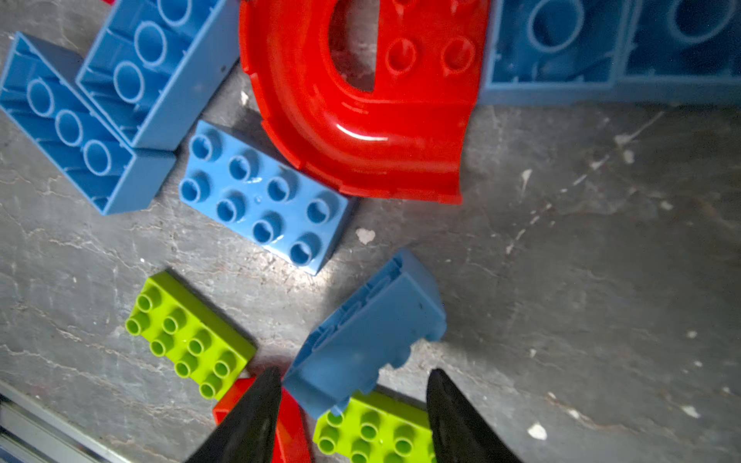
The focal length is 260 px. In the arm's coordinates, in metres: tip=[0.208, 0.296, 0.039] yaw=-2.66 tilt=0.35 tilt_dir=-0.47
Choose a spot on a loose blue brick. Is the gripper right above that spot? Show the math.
Loose blue brick: at (369, 332)
Spot straight below the gripper: (351, 379)
Error right in the picture ≈ 0.007 m
Error up in the picture ≈ 0.019 m
Picture right, in the arm's axes = (cos(yaw), sin(yaw)) = (cos(-2.66), sin(-2.66)) = (-0.886, -0.463)
Picture up, in the arm's axes = (-sin(yaw), cos(yaw)) = (0.463, -0.886)
Move = error right × picture right + error up × picture up = 0.007 × (-0.886, -0.463) + 0.019 × (0.463, -0.886) = (0.003, -0.020) m
New position = tip + move = (0.208, 0.296) + (0.003, -0.020) = (0.211, 0.276) m
Length of the move = √(0.003² + (-0.020)²) = 0.02022 m
Lined up (within 0.02 m)? 0.02022 ≥ 0.02, so no
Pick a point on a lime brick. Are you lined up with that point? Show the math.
Lime brick: at (376, 431)
Spot straight below the gripper: (351, 379)
Error right in the picture ≈ 0.008 m
Error up in the picture ≈ -0.036 m
Picture right, in the arm's axes = (cos(yaw), sin(yaw)) = (cos(-2.66), sin(-2.66)) = (-0.886, -0.463)
Picture up, in the arm's axes = (-sin(yaw), cos(yaw)) = (0.463, -0.886)
Move = error right × picture right + error up × picture up = 0.008 × (-0.886, -0.463) + (-0.036) × (0.463, -0.886) = (-0.024, 0.028) m
New position = tip + move = (0.208, 0.296) + (-0.024, 0.028) = (0.184, 0.324) m
Length of the move = √((-0.024)² + 0.028²) = 0.037 m
Lined up (within 0.02 m)? 0.037 ≥ 0.02, so no
